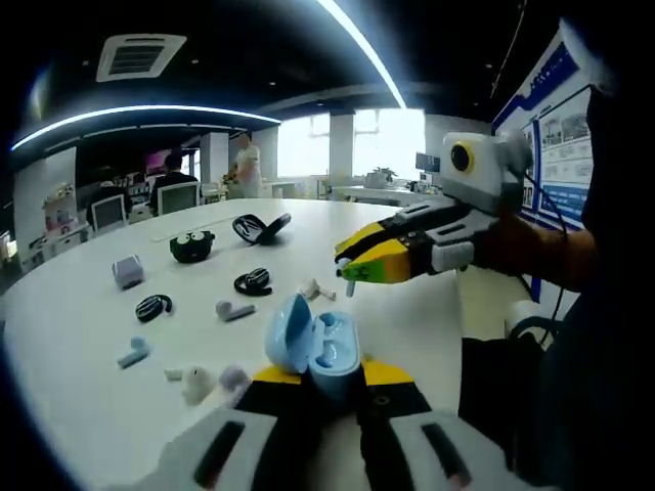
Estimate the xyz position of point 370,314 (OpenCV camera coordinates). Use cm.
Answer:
(3.2, 4.8, 17.6)

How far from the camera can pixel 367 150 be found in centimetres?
431.6

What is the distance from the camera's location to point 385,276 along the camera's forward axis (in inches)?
5.80

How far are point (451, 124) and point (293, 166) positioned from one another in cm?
395.9

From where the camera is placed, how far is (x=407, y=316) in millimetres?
171

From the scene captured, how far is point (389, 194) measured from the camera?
2146 millimetres

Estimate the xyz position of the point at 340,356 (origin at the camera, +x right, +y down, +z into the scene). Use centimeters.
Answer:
(0.3, 4.2, 8.5)

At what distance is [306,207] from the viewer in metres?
0.740

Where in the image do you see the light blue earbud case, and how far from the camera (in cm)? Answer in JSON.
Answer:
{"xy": [315, 351], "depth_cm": 8.7}

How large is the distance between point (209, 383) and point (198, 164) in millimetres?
7270

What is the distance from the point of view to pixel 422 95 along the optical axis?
3103 mm

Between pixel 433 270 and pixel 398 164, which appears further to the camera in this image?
pixel 398 164

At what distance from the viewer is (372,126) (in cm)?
410.3

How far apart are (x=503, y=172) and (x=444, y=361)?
0.485ft

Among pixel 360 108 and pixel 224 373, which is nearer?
pixel 224 373

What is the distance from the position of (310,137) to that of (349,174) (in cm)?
145.1

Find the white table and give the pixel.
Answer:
[92,327]

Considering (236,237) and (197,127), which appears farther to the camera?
(197,127)

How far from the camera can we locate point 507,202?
12.7 centimetres
